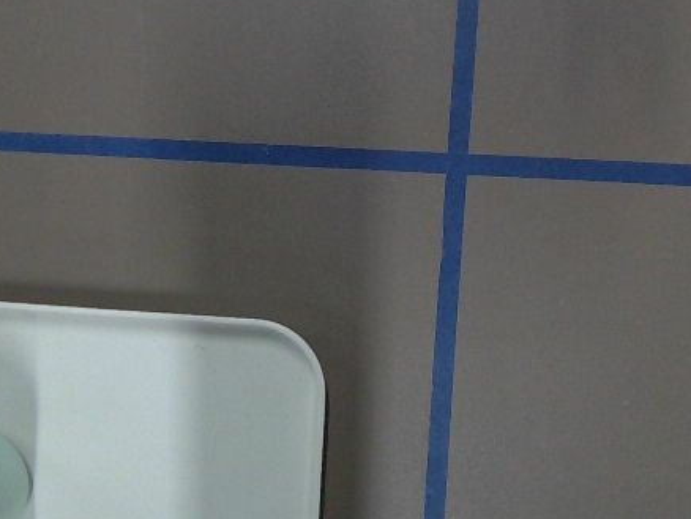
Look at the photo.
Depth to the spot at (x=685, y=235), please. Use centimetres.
33.3 cm.
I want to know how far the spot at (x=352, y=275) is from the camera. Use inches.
14.0 in.
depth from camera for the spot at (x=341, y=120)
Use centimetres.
35.0 cm.
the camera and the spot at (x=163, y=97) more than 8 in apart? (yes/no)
Yes.
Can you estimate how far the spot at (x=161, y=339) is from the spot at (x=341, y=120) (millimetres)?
141 mm.
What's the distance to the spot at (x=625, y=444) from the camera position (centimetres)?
34.4 cm.
